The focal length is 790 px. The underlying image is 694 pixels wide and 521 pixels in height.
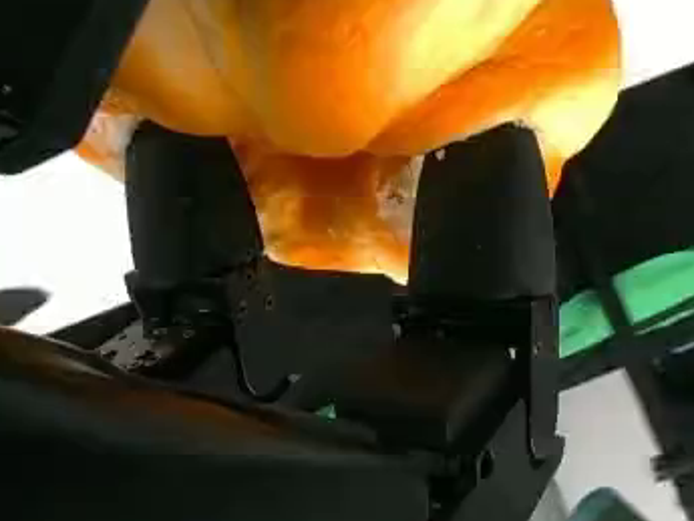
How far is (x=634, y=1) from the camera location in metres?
0.390

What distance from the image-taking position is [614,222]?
0.674 metres

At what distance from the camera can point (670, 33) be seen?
442mm

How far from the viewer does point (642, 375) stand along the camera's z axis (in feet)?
2.355

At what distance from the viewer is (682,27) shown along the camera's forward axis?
1.436 feet
